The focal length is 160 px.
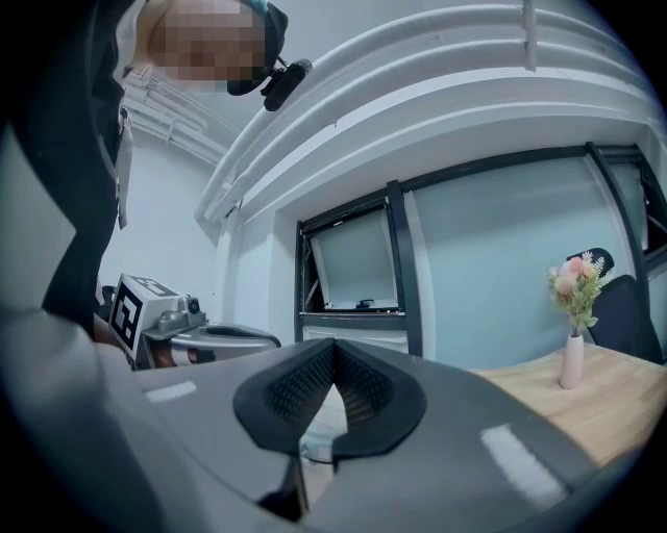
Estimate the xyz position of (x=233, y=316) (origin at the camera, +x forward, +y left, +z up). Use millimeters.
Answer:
(1494, 1107, -571)

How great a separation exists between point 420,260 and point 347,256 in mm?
627

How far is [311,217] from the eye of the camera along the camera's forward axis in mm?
1435

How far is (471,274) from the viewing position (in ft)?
2.365

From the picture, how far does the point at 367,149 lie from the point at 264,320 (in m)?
1.392

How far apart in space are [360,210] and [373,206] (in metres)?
0.107

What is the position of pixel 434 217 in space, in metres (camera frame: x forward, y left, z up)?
(0.893, -0.630, 0.306)

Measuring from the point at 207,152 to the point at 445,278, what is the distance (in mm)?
2745

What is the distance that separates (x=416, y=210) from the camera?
0.958m

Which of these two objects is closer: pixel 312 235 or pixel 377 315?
pixel 377 315

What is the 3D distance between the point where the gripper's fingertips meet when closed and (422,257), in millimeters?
959

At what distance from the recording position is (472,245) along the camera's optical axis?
0.736 metres

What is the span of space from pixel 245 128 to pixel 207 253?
1.556 m

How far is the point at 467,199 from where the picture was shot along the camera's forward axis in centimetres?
77.4

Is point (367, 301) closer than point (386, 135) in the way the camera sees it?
No

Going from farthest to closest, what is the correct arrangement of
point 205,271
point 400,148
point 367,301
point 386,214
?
point 205,271 > point 367,301 > point 386,214 > point 400,148

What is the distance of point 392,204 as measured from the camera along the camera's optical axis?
96.2cm

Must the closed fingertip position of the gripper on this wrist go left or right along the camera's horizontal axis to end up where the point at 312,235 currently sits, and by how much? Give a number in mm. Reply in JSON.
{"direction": "left", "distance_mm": 214}

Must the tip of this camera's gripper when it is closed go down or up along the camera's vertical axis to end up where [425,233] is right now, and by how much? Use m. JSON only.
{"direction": "up", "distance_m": 0.250}

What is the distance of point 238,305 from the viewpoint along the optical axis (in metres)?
1.458

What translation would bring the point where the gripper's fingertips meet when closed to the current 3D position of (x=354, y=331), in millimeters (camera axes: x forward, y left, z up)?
(932, -139, -412)

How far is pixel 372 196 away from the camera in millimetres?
1091

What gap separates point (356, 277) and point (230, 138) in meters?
2.445

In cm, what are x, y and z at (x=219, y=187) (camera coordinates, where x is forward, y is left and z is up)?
(116.7, 106.7, 70.5)

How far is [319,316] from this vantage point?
1.194 metres

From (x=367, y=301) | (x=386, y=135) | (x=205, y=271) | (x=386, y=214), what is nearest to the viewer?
(x=386, y=135)
